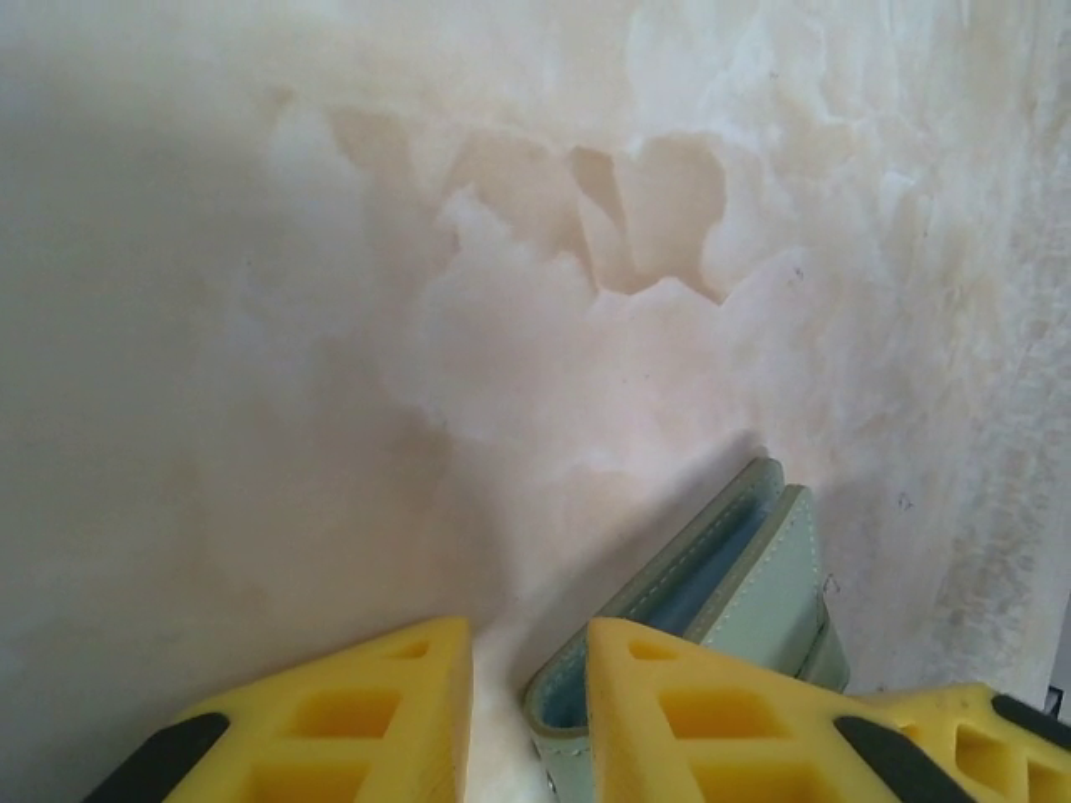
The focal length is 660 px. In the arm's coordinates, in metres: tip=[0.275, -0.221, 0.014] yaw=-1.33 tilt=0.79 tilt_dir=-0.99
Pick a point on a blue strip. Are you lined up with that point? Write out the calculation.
Blue strip: pixel (695, 586)
Going straight down, the gripper lands at: (494, 626)
Error right in the picture ~ 0.044 m
Error up in the picture ~ -0.006 m, ignoring height (the point only appears above the landing spot because of the viewpoint)
Picture right, in the arm's axes = (cos(yaw), sin(yaw)) = (cos(-1.33), sin(-1.33)) = (0.238, -0.971)
Picture up, in the arm's axes = (-sin(yaw), cos(yaw)) = (0.971, 0.238)
Move = error right * picture right + error up * picture up = 0.044 * (0.238, -0.971) + (-0.006) * (0.971, 0.238) = (0.005, -0.044) m
New position = tip + move = (0.275, -0.221) + (0.005, -0.044) = (0.280, -0.265) m
Distance to move = sqrt(0.005**2 + (-0.044)**2) = 0.044 m
Lined up (within 0.02 m)? 0.044 >= 0.02, so no
